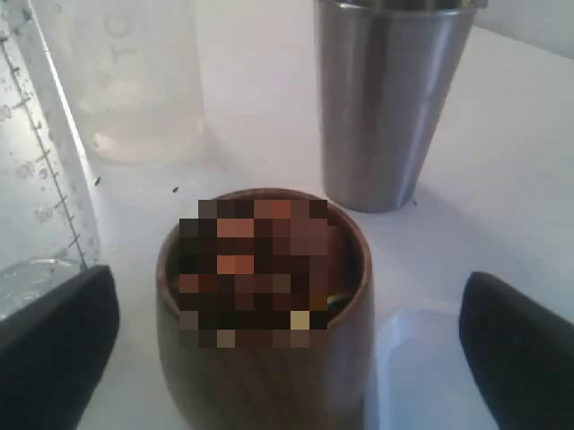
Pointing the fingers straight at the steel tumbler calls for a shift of 4.5 centimetres right and 6.4 centimetres up.
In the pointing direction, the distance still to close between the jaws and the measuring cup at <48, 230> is 6.2 centimetres.
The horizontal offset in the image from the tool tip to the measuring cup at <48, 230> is 9.5 centimetres left.
